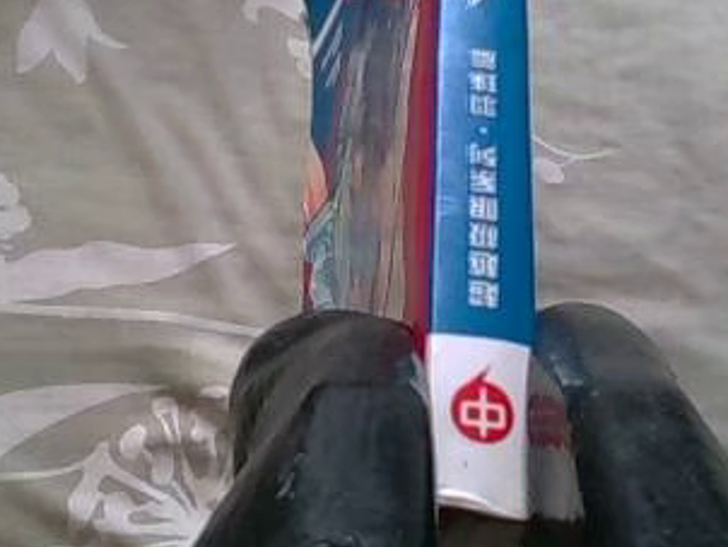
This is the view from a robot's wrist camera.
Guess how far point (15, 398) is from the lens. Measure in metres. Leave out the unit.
0.277
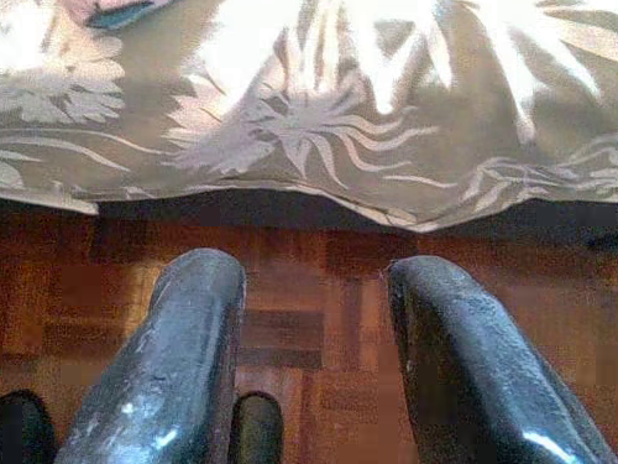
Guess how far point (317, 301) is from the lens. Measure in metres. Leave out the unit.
0.726
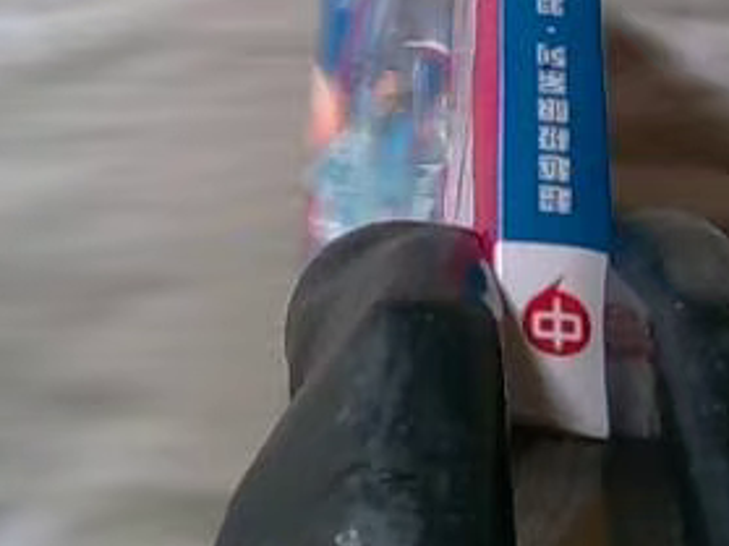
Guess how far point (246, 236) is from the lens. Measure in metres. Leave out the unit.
0.319
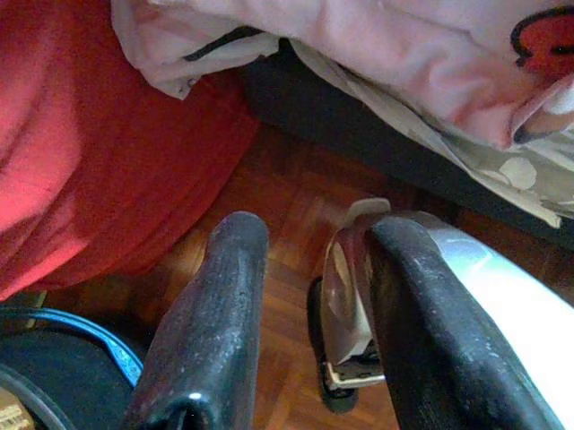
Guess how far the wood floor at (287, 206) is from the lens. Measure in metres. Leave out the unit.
0.585
